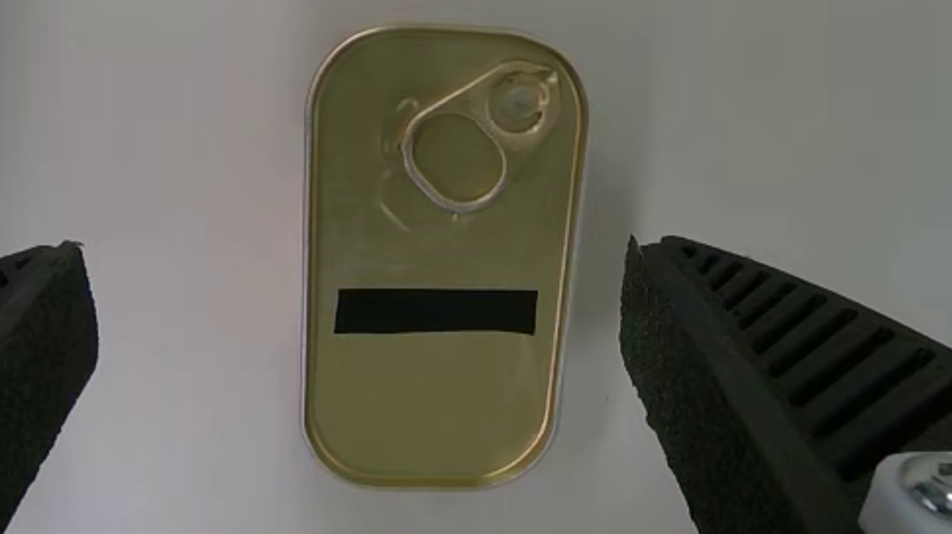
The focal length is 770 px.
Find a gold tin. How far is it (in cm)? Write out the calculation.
Pixel: (444, 130)
Edges: (439, 485), (449, 27)
Size in pixels = sqrt((449 - 439)**2 + (485 - 27)**2) = 458 px
True size ~ 9.8 cm
Depth = focal length * true size / size in pixels = 770 * 9.8 / 458 = 16.5 cm
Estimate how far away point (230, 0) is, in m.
0.19
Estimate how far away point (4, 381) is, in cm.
8.8
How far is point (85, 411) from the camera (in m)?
0.22
